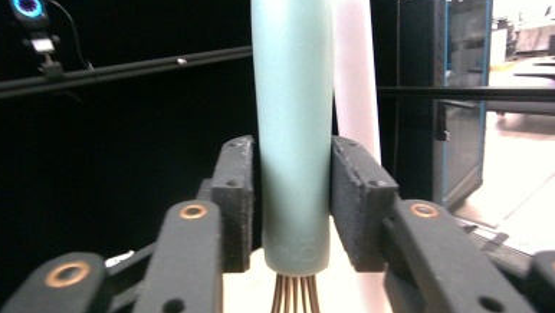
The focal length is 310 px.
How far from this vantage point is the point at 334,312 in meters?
0.440

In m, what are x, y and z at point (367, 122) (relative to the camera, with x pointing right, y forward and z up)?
(0.045, 0.158, 0.017)

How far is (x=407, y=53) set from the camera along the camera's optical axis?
1.321 m

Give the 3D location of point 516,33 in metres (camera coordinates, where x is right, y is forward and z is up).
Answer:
(3.028, 3.959, 1.556)

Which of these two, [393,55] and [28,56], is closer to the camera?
[28,56]

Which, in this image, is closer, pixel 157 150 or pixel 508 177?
pixel 157 150

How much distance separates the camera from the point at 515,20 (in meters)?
3.919

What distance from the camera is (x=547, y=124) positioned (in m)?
2.903

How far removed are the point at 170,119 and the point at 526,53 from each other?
469.5 centimetres

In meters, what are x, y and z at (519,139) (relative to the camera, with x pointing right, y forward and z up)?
(2.058, 2.668, 0.141)

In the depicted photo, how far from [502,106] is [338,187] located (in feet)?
10.899

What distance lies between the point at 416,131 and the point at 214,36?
953 millimetres

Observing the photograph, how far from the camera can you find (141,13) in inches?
38.84

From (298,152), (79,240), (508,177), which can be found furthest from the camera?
(508,177)

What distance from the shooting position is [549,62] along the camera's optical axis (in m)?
2.998

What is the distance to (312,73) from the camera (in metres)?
0.088

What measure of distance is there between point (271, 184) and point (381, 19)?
1.282 metres

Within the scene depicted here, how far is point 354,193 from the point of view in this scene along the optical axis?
7.8cm

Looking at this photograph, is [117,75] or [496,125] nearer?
[117,75]

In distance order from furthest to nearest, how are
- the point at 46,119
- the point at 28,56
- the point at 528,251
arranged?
the point at 528,251, the point at 46,119, the point at 28,56

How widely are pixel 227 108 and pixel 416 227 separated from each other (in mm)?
1213

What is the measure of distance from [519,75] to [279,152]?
341.5 cm

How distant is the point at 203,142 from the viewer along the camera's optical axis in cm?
121.4
